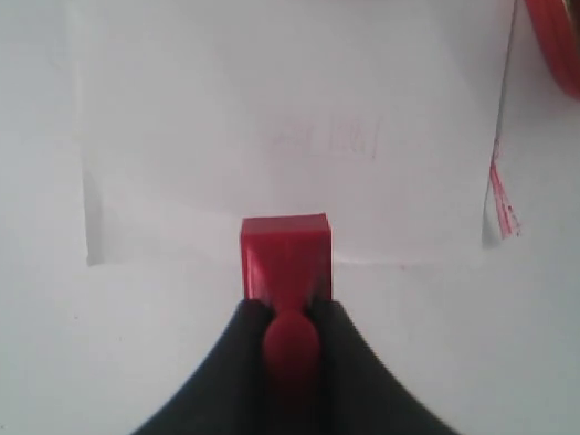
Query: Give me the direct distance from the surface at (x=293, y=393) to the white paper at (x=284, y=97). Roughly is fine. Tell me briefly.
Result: About 11 cm, straight-line.
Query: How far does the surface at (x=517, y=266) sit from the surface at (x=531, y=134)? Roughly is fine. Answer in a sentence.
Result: I'd say 5 cm.
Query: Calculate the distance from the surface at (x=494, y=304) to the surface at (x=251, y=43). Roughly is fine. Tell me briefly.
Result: 13 cm or so.
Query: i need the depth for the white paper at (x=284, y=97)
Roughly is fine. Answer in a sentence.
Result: The camera is 18 cm from the white paper at (x=284, y=97).
